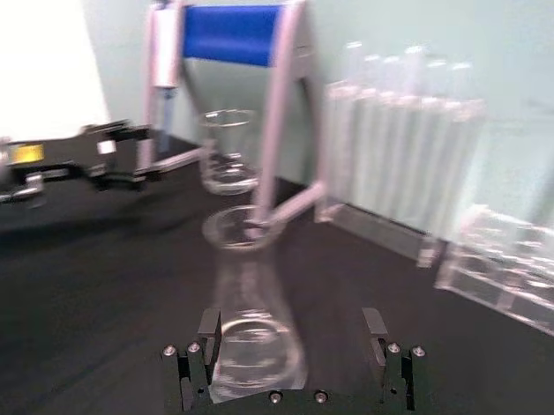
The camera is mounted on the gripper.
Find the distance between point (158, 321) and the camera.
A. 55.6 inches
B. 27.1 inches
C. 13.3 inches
C.
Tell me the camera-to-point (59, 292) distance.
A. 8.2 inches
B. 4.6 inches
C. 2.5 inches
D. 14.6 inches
D.
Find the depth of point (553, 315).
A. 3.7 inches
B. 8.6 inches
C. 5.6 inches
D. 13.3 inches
D.
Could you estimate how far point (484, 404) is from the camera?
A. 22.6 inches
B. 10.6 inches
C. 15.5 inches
B.
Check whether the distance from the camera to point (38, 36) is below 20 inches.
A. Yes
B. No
B.
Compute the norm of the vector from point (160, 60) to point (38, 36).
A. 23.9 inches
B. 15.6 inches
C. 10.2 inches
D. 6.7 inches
A.
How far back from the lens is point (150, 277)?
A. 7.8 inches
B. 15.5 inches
B.
